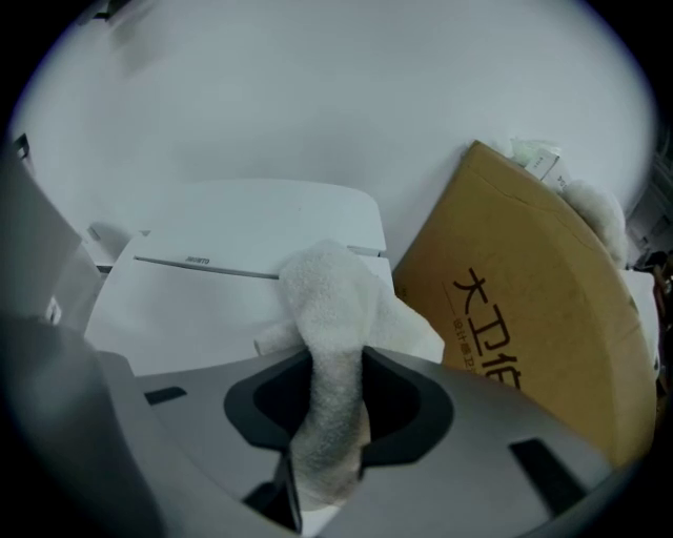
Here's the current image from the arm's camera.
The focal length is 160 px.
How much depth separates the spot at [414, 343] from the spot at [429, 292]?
That's about 27.8 centimeters.
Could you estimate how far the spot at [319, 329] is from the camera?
Somewhere near 10.1 centimeters.
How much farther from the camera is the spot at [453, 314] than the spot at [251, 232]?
Approximately 13.1 centimeters.
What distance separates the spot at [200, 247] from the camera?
14.9 centimeters or so.
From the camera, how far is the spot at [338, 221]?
It's 20.1 centimeters away.
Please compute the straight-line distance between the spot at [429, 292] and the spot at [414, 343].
approx 33.2 centimeters
